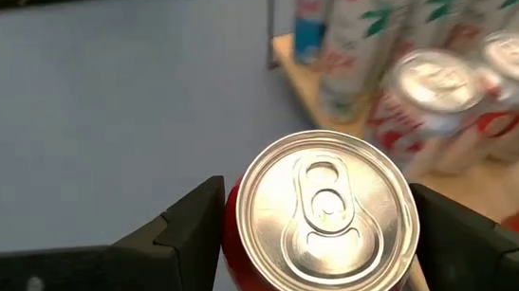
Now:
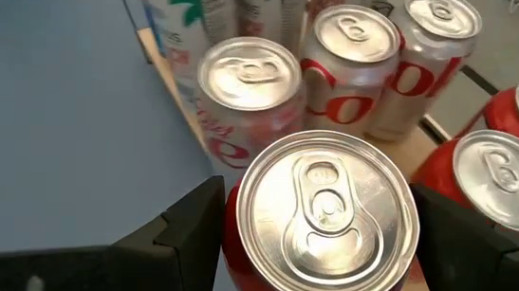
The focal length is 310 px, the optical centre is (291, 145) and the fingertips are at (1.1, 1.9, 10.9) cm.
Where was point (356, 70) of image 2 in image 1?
out of view
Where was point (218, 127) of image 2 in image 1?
[405, 122]
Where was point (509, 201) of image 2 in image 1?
out of view
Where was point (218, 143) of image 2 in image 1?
[397, 138]
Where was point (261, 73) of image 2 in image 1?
[449, 80]
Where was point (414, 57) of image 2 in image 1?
out of view
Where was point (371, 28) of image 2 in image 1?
out of view
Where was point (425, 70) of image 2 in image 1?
out of view
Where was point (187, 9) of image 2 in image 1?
[373, 22]
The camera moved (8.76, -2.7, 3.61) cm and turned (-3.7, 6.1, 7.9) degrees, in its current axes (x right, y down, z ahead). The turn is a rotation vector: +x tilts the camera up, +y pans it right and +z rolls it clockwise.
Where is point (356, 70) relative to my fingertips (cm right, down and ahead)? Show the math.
In image 1: out of view, so can't triangulate
Depth ≈ 18.4 cm
Right of the camera = (x − centre x) × depth ÷ focal length = (356 − 291) × 18.4 ÷ 310 = 3.9 cm
Down from the camera = (y − centre y) × depth ÷ focal length = (70 − 145) × 18.4 ÷ 310 = -4.5 cm
Offset = (right, down, depth) − fingertips = (3.9, -4.5, 18.4) − (1.1, 1.9, 10.9) = (2.8, -6.4, 7.5) cm
Would the fingertips close on that exact spot? no
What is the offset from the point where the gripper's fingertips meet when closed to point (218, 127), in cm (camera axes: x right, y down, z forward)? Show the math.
In image 1: (405, 122)
Lens distortion: small
Without the rotation = (405, 122) rotated by (3.7, -6.1, -7.9) degrees = (364, 90)
Disparity in x = 364 − 218 = 146 px
Pixels from centre = 364 − 291 = 73 px
Depth = (focal length × move right − pixels from centre × move ahead) ÷ disparity = (310 × 8.76 − 73 × 3.61) ÷ 146 = (2715.6 − 263.53) ÷ 146 = 2452.07 ÷ 146 = 16.8 cm
Right of the camera = (x − centre x) × depth ÷ focal length = (218 − 291) × 16.8 ÷ 310 = -4.0 cm
Down from the camera = (y − centre y) × depth ÷ focal length = (127 − 145) × 16.8 ÷ 310 = -1.0 cm
Offset = (right, down, depth) − fingertips = (-4.0, -1.0, 16.8) − (1.1, 1.9, 10.9) = (-5.1, -2.9, 5.9) cm
Would the fingertips close on that exact spot? no
